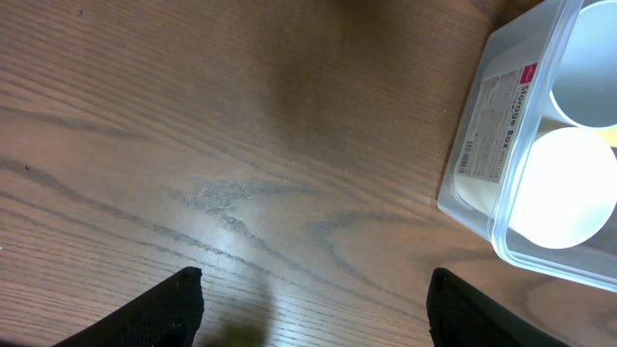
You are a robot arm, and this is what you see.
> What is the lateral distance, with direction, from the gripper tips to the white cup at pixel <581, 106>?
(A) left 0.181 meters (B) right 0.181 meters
B
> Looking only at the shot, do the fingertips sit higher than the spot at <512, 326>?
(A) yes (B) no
A
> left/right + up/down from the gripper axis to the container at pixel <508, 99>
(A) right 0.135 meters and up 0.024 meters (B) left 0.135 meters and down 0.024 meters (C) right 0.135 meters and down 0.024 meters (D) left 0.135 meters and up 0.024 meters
A
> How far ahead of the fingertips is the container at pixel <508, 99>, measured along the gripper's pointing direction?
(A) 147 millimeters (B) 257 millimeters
A
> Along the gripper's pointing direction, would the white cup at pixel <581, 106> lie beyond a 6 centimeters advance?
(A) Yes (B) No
A
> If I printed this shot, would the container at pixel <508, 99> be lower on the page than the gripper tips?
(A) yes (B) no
B
